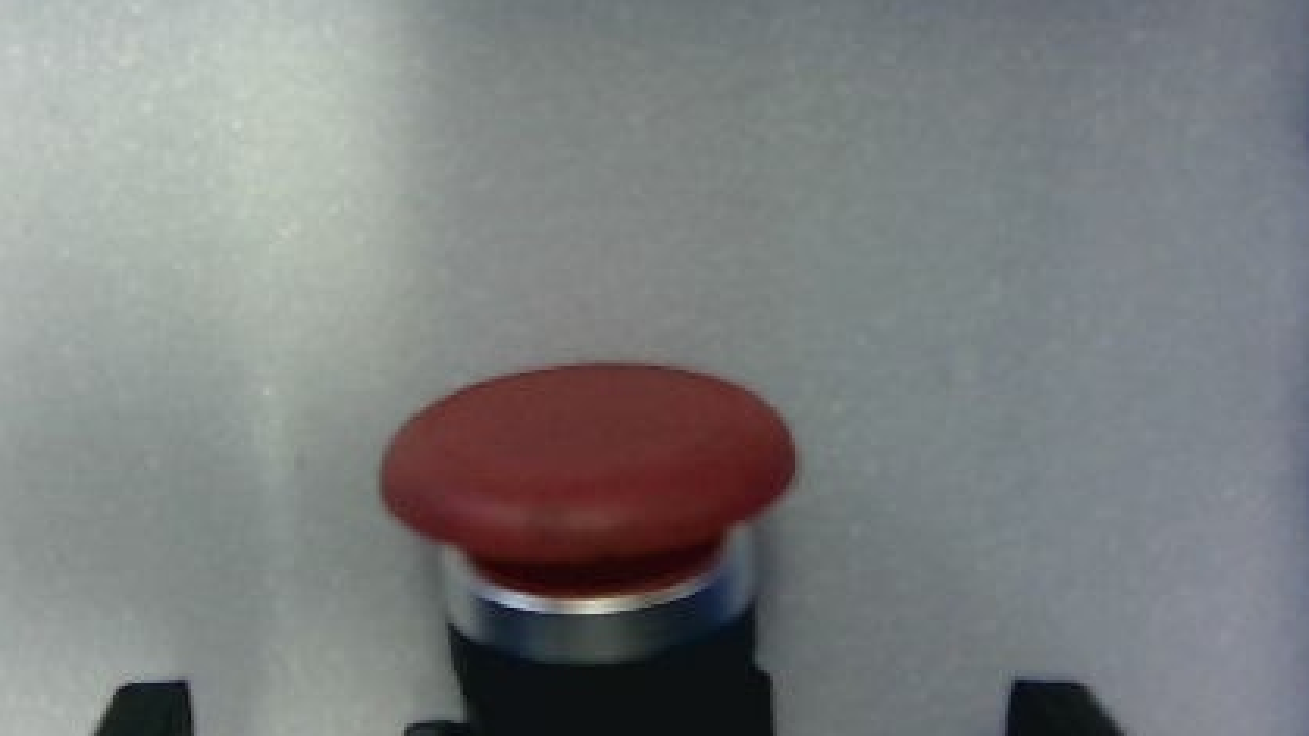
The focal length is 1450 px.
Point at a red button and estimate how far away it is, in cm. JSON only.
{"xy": [574, 477], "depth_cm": 12.3}
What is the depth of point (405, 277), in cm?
15.5
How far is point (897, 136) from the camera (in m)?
0.153
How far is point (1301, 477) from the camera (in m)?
0.157
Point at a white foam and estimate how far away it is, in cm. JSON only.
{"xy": [123, 202], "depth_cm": 15.3}
